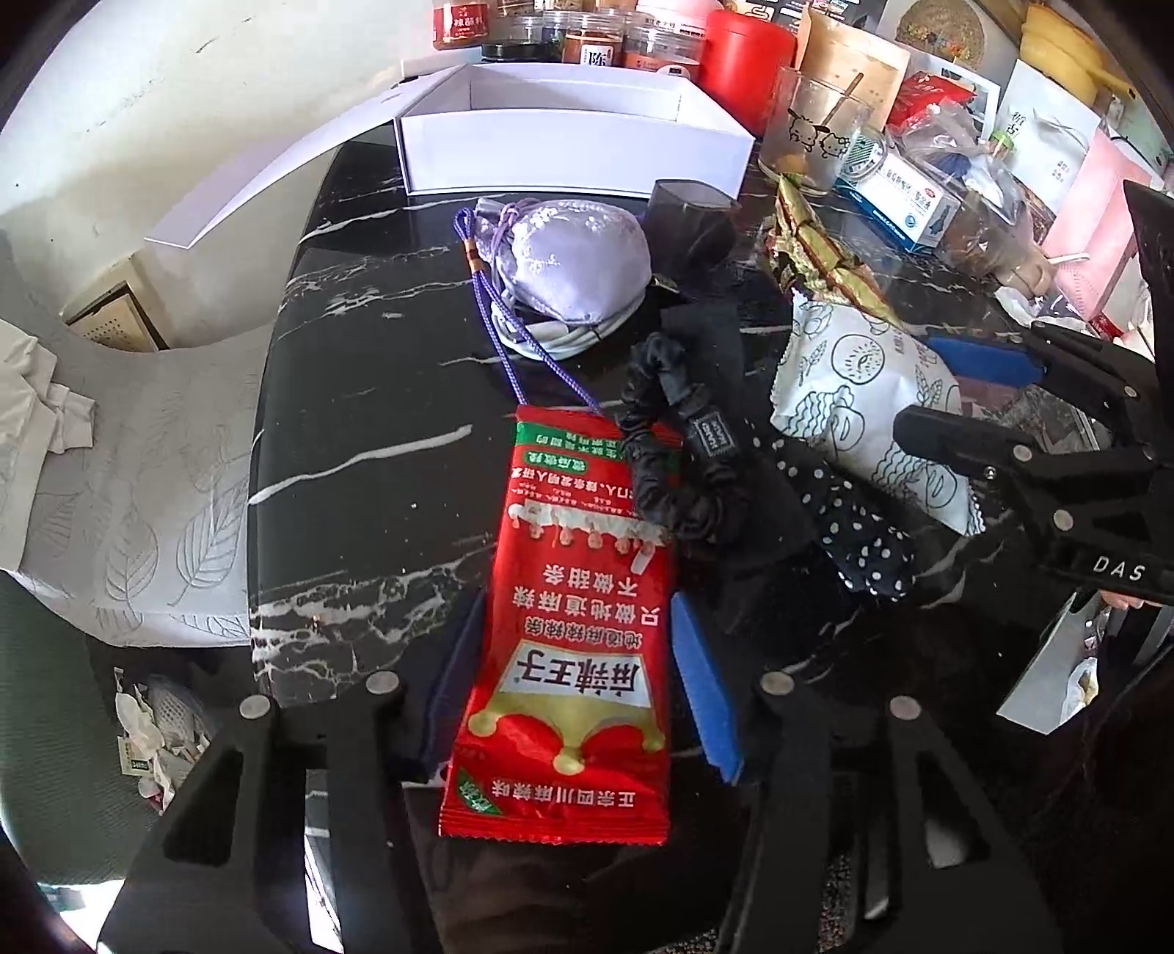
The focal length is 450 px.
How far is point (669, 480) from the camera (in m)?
0.130
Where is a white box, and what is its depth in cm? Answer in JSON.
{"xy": [478, 127], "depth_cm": 21.2}
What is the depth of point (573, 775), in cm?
9.6
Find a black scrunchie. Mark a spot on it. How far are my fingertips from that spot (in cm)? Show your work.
Where the fingertips would meet: pixel (580, 590), depth ≈ 13.1 cm
Black scrunchie: pixel (703, 511), depth ≈ 12.2 cm
Ahead = object depth - fingertip depth = 12.2 - 13.1 = -0.9 cm
Right of the fingertips ≈ 3.4 cm
Down from the fingertips ≈ -2.4 cm
Straight-line distance = √(ahead² + right² + down²) = √((-0.9)² + 3.4² + (-2.4)²) = 4.3 cm
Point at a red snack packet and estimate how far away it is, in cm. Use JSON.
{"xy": [560, 753], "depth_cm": 9.9}
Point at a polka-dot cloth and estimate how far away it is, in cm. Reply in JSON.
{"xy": [870, 551], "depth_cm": 12.5}
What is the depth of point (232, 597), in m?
0.377
